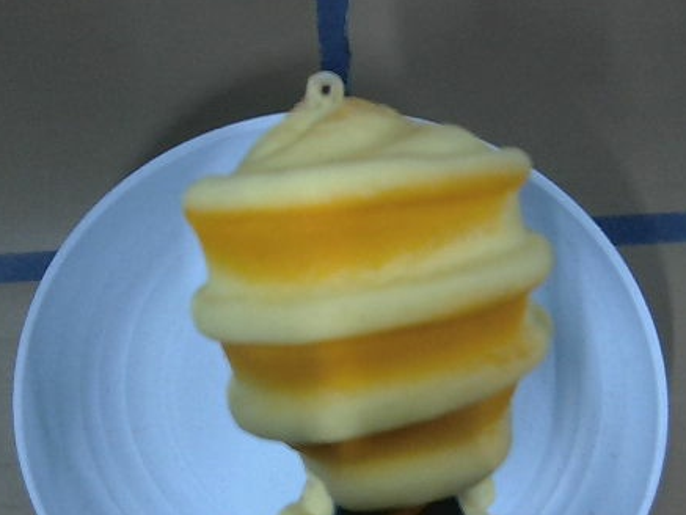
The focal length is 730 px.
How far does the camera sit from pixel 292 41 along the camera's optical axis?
220 mm

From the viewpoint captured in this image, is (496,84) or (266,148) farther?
(496,84)

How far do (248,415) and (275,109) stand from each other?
128 mm

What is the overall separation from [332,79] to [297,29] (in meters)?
0.018

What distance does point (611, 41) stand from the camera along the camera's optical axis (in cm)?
21.8

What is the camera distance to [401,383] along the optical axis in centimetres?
11.5

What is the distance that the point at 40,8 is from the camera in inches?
8.66

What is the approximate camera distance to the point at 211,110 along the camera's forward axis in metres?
0.227

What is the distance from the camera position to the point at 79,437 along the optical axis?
0.243 meters

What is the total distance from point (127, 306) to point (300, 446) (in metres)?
0.132

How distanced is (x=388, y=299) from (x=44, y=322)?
0.144 metres

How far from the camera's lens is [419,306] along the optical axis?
0.369 feet

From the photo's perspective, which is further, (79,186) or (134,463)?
(134,463)

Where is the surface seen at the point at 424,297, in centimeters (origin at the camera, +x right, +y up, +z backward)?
(1.3, -0.6, -11.3)

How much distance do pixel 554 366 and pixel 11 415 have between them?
0.622ft

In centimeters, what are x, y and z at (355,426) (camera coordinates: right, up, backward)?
(0.2, -2.6, -11.4)

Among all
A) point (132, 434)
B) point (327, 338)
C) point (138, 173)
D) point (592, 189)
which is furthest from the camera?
point (132, 434)

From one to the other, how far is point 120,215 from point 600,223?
0.149 m

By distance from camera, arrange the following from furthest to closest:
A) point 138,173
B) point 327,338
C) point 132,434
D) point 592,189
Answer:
point 132,434 > point 592,189 > point 138,173 > point 327,338

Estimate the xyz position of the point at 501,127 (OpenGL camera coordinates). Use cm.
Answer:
(4.9, 4.0, -22.6)

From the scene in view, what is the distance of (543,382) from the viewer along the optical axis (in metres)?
0.249

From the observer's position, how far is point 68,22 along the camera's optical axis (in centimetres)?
22.1

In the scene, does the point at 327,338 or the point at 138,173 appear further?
the point at 138,173
